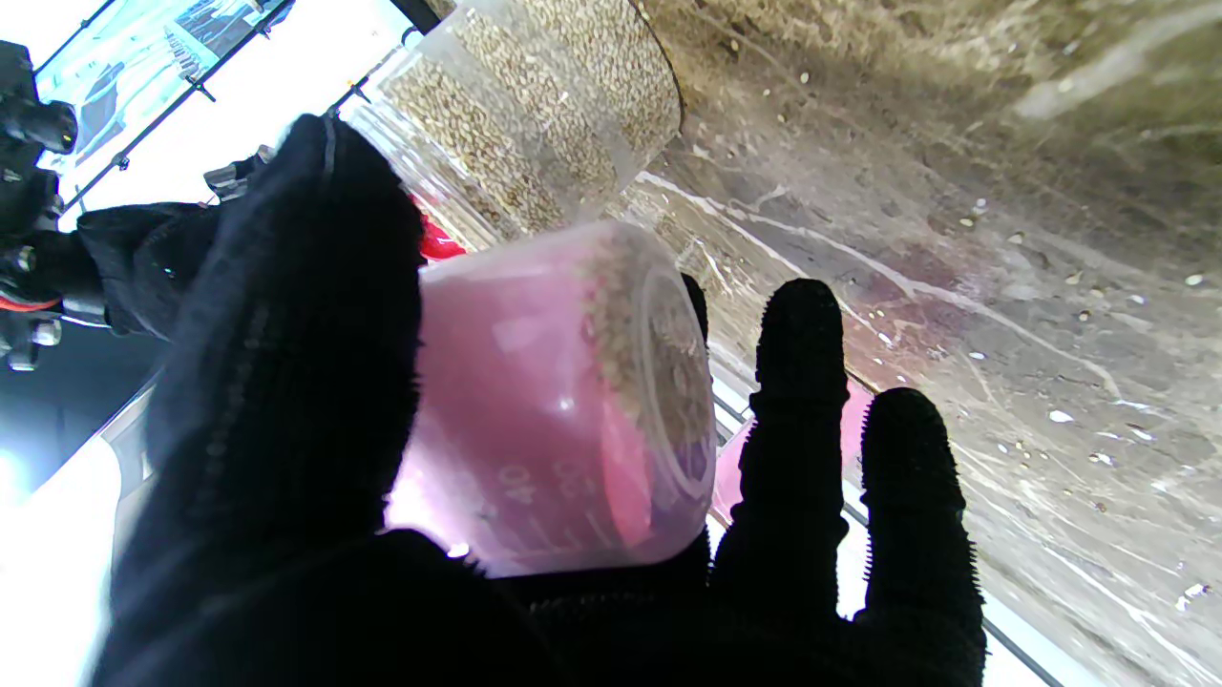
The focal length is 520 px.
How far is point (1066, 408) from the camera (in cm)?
16.3
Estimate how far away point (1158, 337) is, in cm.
11.6
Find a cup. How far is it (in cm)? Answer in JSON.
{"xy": [562, 401], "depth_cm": 8.1}
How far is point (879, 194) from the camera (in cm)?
14.8
